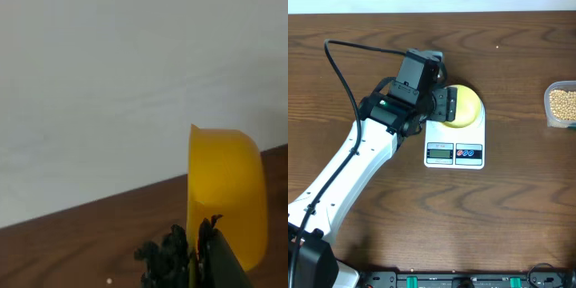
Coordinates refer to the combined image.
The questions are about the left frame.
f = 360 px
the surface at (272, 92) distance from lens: 42.3 centimetres
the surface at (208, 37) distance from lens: 36.5 centimetres
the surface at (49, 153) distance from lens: 47.0 centimetres
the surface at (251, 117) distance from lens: 44.9 centimetres
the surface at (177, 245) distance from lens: 8.4 centimetres
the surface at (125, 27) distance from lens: 35.2 centimetres
